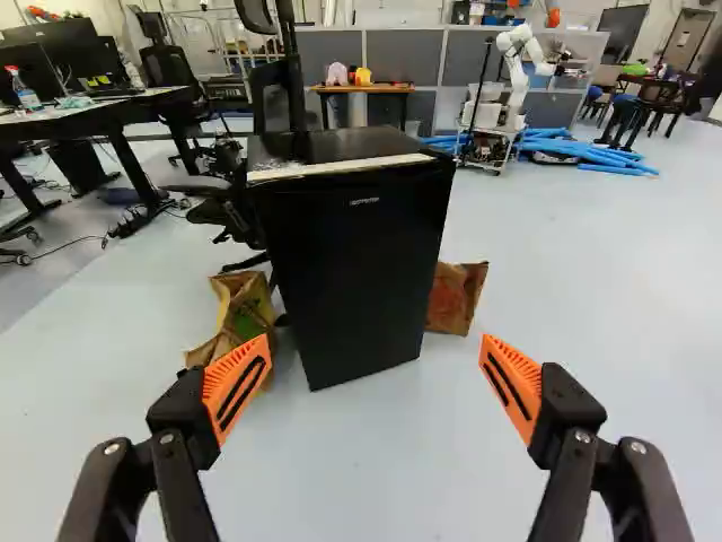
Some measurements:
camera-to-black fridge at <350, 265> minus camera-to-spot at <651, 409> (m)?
-0.27
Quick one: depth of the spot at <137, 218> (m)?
1.98
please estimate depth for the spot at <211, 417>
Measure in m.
0.12
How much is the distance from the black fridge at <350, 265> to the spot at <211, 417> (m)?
0.59
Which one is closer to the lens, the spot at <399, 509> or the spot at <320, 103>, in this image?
spot at <399, 509>
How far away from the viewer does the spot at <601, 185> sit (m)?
2.56
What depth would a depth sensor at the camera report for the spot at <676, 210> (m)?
2.18
